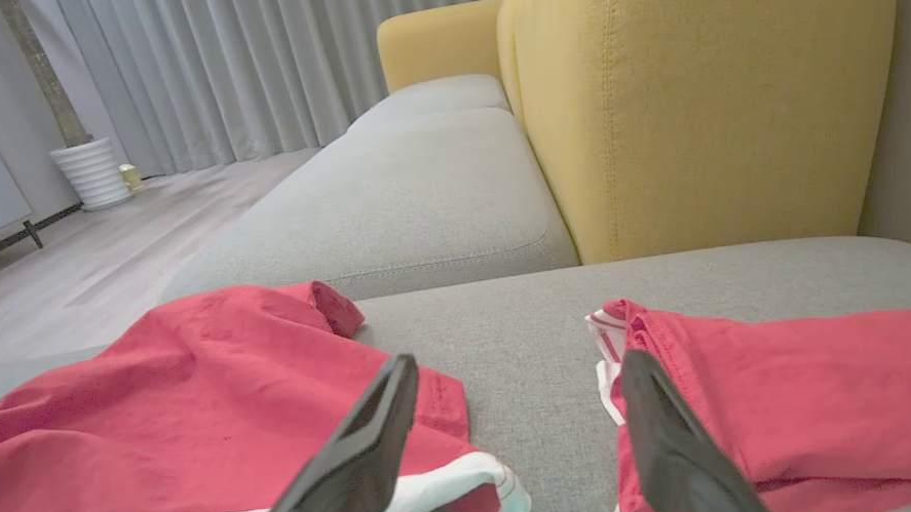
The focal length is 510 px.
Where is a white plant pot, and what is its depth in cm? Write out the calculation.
Location: (88, 165)
Edge pixels: (70, 183), (117, 164)
Size in pixels = √((117 − 70)² + (183 − 164)²) = 51 px
Actual size ≈ 27.5 cm
Distance = focal length × actual size / size in pixels = 510 × 27.5 / 51 = 275.0 cm
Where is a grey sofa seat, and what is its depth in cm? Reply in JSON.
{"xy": [417, 208], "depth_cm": 69.2}
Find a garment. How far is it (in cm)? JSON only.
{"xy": [93, 496], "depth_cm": 22.9}
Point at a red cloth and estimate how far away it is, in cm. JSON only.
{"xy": [874, 411], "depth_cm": 20.1}
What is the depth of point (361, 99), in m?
3.492
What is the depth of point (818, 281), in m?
0.367
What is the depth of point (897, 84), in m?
0.488
